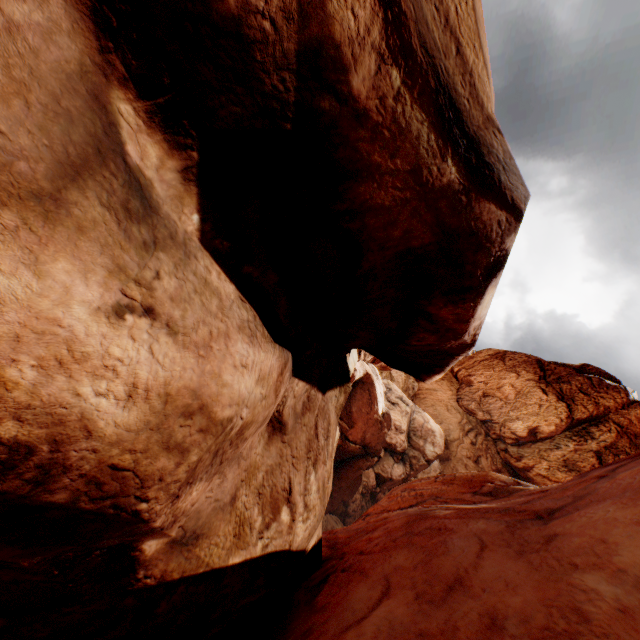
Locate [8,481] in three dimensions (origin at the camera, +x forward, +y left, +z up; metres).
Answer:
(1.33, 1.29, -0.67)

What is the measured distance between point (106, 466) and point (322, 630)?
3457mm

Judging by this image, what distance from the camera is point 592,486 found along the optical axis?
5250 mm

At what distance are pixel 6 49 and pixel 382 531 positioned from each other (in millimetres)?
7206

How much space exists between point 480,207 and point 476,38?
4.88 feet

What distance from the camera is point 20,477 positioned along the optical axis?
53.2 inches

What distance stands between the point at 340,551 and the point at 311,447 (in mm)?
2682

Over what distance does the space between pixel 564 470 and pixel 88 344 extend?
40.2 meters

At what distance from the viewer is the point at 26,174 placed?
1.16 m

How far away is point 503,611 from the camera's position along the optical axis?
2.84 meters

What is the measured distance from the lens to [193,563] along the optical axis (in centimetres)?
284

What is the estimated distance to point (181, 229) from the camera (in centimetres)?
210

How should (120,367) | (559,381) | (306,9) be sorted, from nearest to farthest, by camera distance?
(120,367) < (306,9) < (559,381)

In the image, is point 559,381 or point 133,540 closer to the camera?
point 133,540

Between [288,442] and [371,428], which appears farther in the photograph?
[371,428]

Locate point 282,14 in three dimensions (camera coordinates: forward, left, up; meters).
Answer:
(1.64, 0.19, 1.56)

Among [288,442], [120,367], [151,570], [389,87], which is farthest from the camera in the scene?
[288,442]

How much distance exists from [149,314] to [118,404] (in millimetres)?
479

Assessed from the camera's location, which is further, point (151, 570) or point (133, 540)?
point (151, 570)

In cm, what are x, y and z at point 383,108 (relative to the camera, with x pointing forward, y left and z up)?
(223, -44, 147)

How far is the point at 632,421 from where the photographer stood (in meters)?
29.5

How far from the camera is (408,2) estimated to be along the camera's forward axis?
210cm

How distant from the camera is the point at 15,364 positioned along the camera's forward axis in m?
1.26
